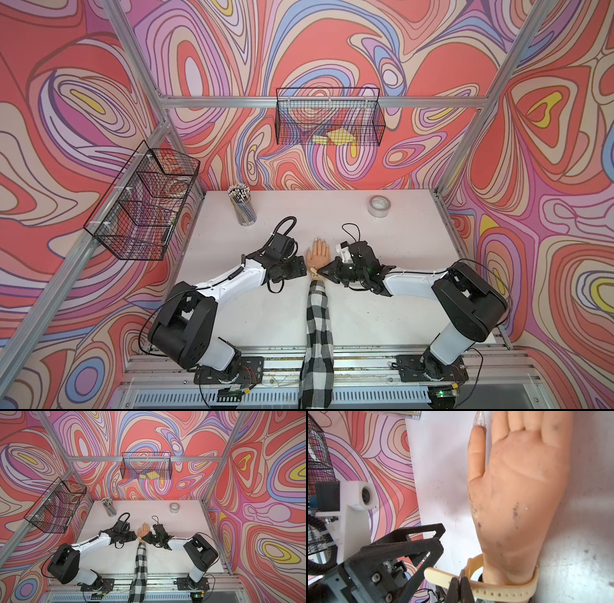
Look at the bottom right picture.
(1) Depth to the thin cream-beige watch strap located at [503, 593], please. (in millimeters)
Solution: Its depth is about 98 mm.
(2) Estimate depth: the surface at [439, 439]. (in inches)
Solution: Looks like 10.7 in.
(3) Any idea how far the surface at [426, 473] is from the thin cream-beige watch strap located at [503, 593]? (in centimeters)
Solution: My estimate is 36.2 cm.
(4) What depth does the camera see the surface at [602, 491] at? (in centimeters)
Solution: 7.3 cm.
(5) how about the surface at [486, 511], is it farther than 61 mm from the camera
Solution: yes
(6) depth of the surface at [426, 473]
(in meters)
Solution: The depth is 0.392 m.
